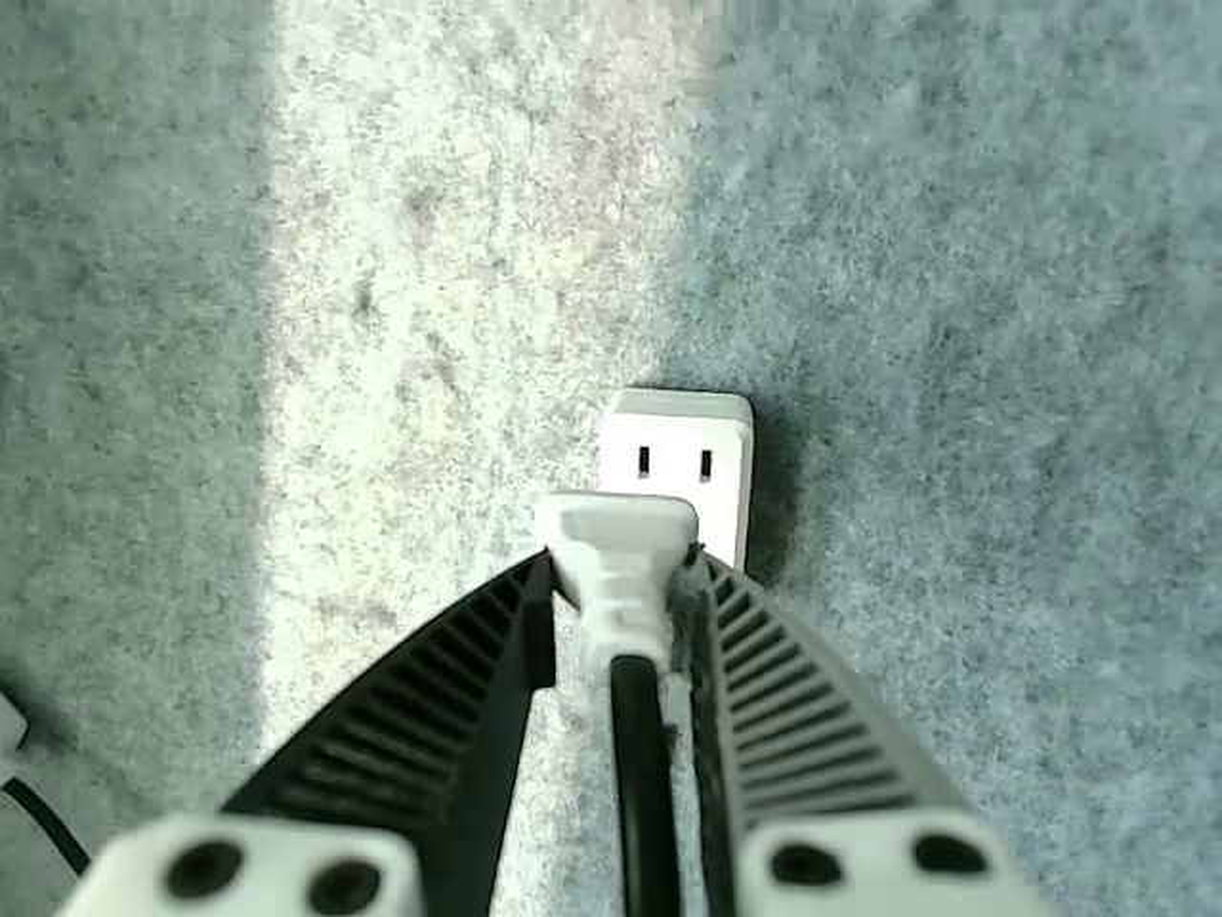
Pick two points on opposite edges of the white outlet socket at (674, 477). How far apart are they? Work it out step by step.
Actual size ≈ 3.0 cm
Endpoints: (598, 472), (750, 483)
Size in pixels = √((750 - 598)² + (483 - 472)²) = 152 px
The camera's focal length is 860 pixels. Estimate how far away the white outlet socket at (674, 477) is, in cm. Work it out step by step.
Distance = focal length · actual size / size in pixels = 860 · 3.0 / 152 = 17.0 cm
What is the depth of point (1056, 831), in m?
0.196
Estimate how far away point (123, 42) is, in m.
0.186
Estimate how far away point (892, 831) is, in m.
0.076
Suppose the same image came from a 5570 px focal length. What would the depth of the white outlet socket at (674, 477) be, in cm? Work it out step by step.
Distance = focal length · actual size / size in pixels = 5570 · 3.0 / 152 = 109.9 cm
